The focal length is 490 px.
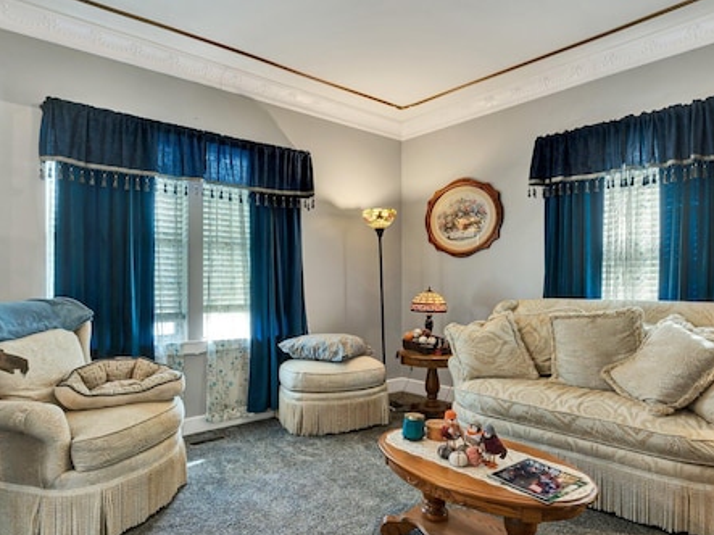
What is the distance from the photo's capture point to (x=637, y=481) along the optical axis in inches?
92.3

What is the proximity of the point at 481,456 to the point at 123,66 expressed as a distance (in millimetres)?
3488

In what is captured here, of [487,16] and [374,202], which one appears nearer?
[487,16]

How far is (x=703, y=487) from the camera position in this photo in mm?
2171

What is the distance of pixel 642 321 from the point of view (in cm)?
296

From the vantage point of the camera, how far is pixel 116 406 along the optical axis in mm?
2533

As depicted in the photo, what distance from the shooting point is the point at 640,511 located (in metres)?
2.33

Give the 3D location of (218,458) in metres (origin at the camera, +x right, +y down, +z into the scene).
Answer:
(-0.93, 1.29, 3.22)

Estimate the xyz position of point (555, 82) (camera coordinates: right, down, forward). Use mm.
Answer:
(1604, -1483, 4025)

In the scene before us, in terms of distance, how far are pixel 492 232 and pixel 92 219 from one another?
3.20 m

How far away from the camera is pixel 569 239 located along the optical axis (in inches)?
152

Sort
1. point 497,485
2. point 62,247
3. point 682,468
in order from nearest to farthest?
point 497,485, point 682,468, point 62,247

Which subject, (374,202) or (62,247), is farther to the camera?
(374,202)

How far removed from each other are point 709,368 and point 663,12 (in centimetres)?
228

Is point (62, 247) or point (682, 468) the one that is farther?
point (62, 247)

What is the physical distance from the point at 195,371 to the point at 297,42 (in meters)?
2.61

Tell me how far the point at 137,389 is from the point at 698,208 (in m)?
3.64

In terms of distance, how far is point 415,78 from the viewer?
4194 millimetres

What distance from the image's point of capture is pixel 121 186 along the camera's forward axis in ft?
11.3

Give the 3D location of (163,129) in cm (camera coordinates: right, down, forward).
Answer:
(-143, -101, 367)

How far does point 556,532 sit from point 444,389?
96.5 inches

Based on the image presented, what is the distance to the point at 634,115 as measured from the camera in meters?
3.61

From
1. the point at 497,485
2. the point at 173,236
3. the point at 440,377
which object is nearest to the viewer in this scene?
the point at 497,485
